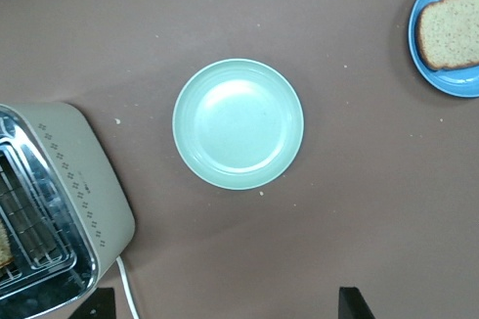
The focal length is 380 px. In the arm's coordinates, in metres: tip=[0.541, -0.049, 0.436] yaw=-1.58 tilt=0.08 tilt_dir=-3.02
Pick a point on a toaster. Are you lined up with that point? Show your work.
Toaster: pixel (32, 158)
Going straight down, the gripper lands at: (243, 144)
Offset right in the picture ≈ -0.231 m
Offset up in the picture ≈ 0.017 m (as if seen from straight overhead; perspective puts the point's pixel below the landing spot)
Picture right, in the arm's axes = (cos(yaw), sin(yaw)) = (cos(-1.58), sin(-1.58)) = (-0.009, -1.000)
Picture up, in the arm's axes = (-sin(yaw), cos(yaw)) = (1.000, -0.009)
Move = offset right × picture right + offset up × picture up = -0.231 × (-0.009, -1.000) + 0.017 × (1.000, -0.009) = (0.019, 0.231) m
Target = tip + move = (0.541, -0.049) + (0.019, 0.231) = (0.560, 0.182) m
Length of the move = √(0.019² + 0.231²) = 0.232 m
Lined up (within 0.02 m)? 0.232 ≥ 0.02, so no
